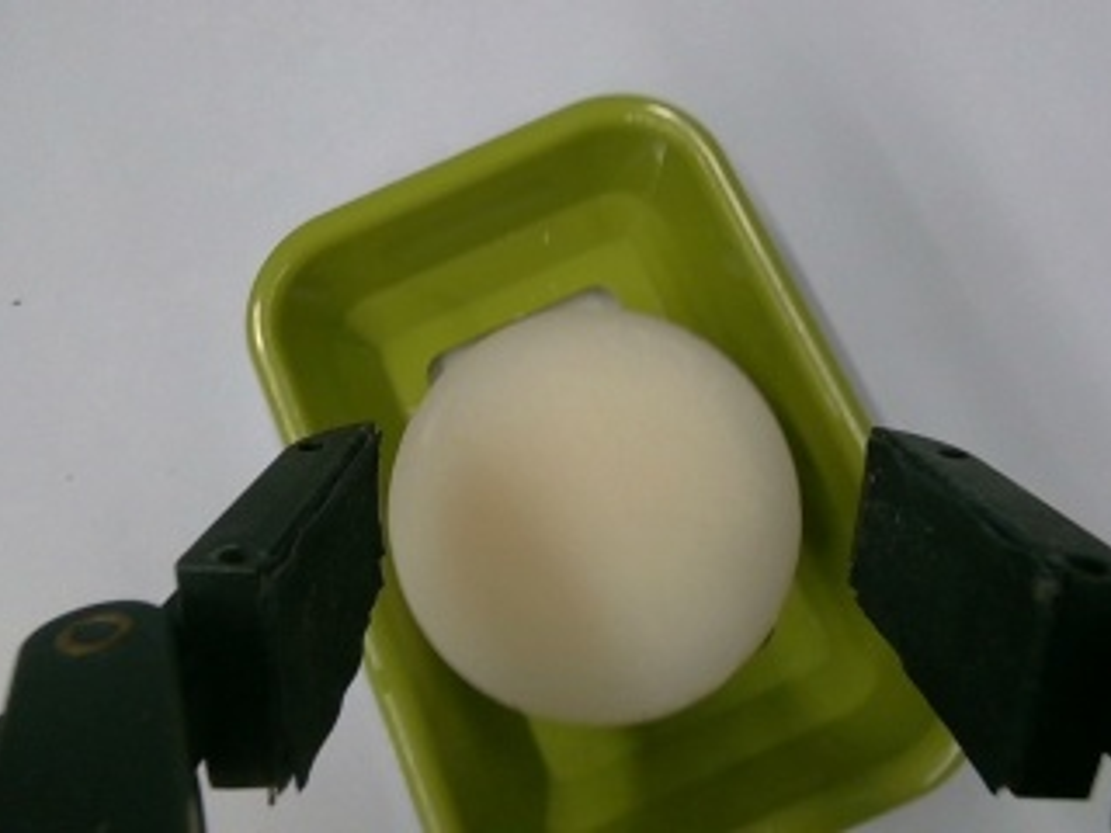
<question>With the gripper opened to 4.7 in, will the cream-white ball fit between the fingers?</question>
<answer>Yes.</answer>
<question>Which of the small green dish and the cream-white ball is at the front, depth-wise?</question>
<answer>The cream-white ball is nearer the lens.</answer>
